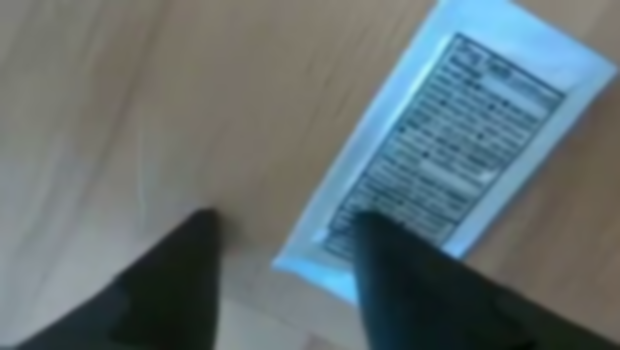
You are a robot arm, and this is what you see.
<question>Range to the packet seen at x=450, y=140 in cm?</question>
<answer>9.3 centimetres</answer>
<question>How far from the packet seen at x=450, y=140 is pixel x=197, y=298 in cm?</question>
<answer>4.7 centimetres</answer>
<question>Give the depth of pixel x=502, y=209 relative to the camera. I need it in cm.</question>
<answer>9.9 centimetres</answer>
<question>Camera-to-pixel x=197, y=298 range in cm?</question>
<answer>7.6 centimetres</answer>
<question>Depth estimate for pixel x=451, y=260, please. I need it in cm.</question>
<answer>8.7 centimetres</answer>
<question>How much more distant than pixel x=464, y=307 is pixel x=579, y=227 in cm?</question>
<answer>3.0 centimetres</answer>
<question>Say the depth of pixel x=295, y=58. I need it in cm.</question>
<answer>8.4 centimetres</answer>
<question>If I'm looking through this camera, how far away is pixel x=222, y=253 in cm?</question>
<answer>9.4 centimetres</answer>
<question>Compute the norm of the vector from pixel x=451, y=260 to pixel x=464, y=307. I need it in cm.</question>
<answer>1.6 centimetres</answer>
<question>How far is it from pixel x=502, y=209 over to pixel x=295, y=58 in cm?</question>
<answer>4.4 centimetres</answer>
